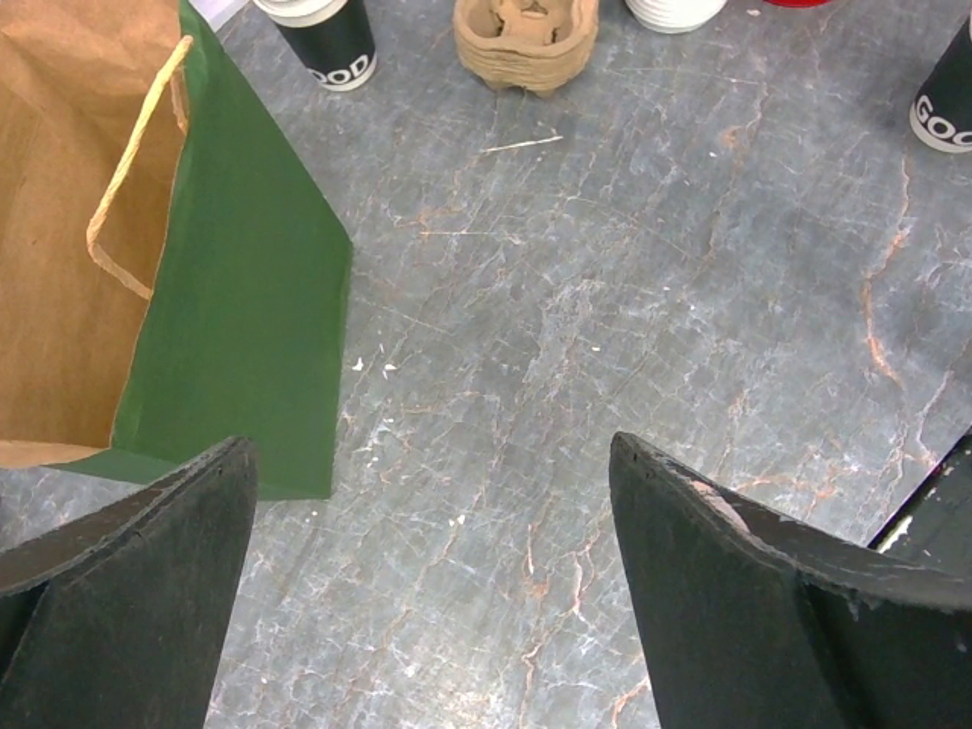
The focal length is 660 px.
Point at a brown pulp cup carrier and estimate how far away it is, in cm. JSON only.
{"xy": [524, 38], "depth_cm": 53.7}
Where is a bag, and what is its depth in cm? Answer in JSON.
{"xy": [117, 342], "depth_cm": 41.5}
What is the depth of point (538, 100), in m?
0.563
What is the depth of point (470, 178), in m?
0.552
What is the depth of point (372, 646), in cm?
46.5
